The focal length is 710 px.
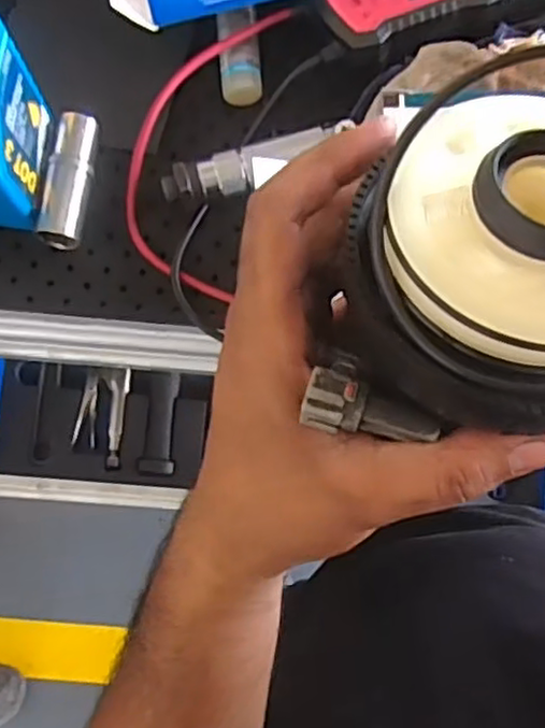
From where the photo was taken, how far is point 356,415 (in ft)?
0.689

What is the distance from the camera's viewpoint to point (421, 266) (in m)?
0.180

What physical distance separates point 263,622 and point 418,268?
0.158m

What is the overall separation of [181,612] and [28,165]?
290 mm

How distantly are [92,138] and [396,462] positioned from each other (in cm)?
33.3

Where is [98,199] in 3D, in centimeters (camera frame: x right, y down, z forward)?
(-11.0, -10.2, 47.1)

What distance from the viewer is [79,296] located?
45.7 centimetres

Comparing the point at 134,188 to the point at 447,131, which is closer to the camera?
the point at 447,131

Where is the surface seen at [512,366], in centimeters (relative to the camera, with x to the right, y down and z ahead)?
(6.2, 0.1, 18.1)

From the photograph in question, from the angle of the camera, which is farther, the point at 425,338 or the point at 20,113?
the point at 20,113

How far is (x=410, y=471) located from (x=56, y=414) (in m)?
0.618

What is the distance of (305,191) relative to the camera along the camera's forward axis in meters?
0.225

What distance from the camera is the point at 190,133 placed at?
478 millimetres

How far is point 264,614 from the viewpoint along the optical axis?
0.267 metres

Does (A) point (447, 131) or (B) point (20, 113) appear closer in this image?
(A) point (447, 131)

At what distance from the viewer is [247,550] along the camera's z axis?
243 millimetres

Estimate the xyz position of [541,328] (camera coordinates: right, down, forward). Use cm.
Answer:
(6.6, -0.8, 17.2)

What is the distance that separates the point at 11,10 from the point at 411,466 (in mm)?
443

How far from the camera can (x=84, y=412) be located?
76.3 cm

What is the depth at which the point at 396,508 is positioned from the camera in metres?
0.213

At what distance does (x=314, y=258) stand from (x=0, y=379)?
60.7 cm
